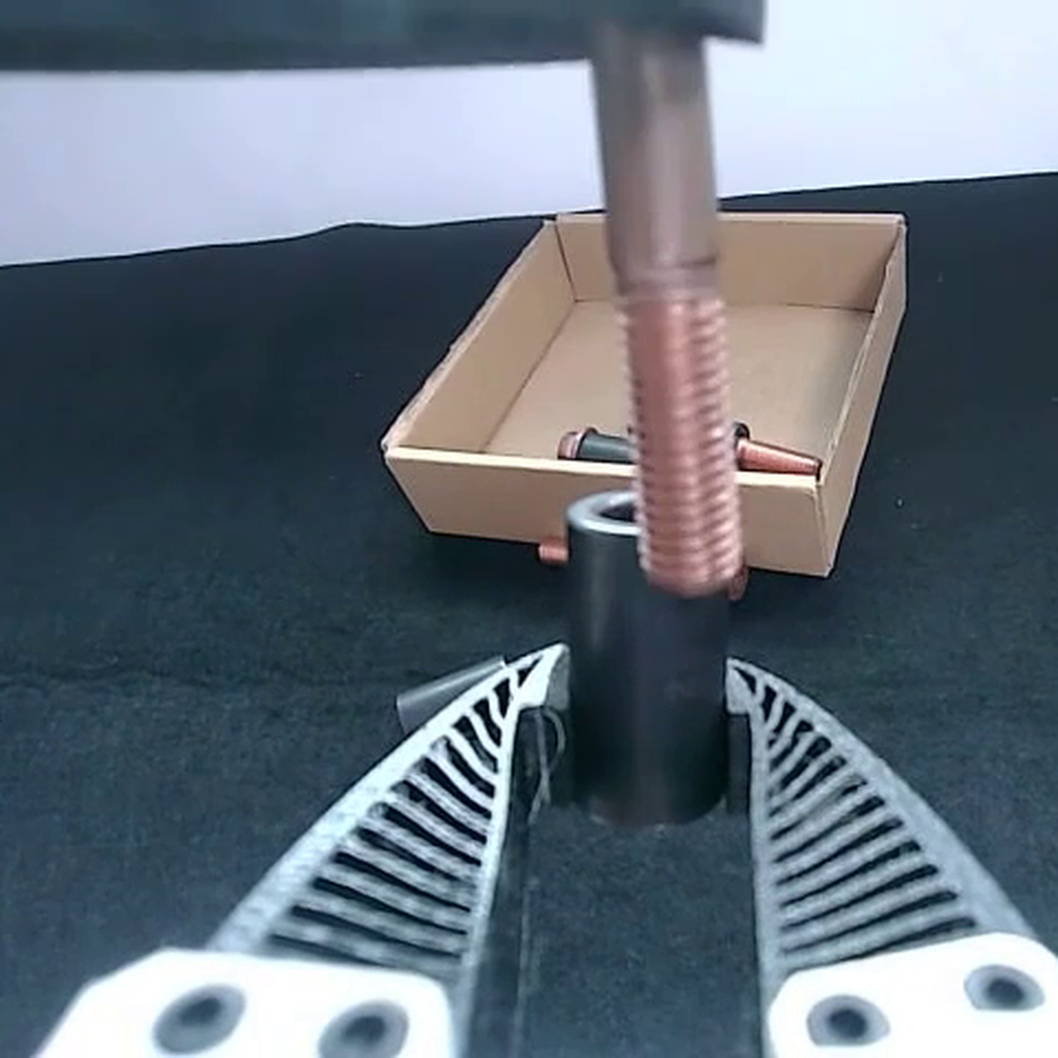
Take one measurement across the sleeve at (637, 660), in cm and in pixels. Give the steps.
Actual span ≈ 1.9 cm
Edge pixels: (570, 658), (724, 663)
Span in the image = √((724 − 570)² + (663 − 658)²) = 154 px
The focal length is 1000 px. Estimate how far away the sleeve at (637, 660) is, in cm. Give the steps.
Distance from the camera = focal length × actual span / span in the image = 1000 × 1.9 / 154 = 12.3 cm
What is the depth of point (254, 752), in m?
0.319
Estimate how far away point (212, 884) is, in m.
0.287
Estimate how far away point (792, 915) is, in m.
0.088
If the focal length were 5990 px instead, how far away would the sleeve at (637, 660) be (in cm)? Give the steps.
Distance from the camera = focal length × actual span / span in the image = 5990 × 1.9 / 154 = 73.9 cm
